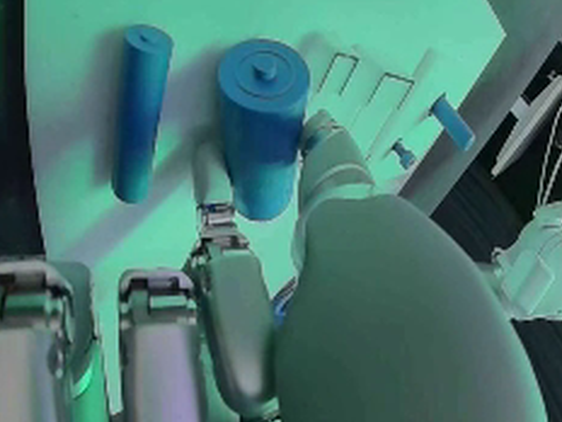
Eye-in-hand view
How wide is the short blue cylinder at pixel (262, 86), for grasping purposes (centimeters)? Digits only. -> 2.9
How much distance separates the camera from the short blue cylinder at pixel (262, 86) (centimeters)? Digits only. -> 10.5
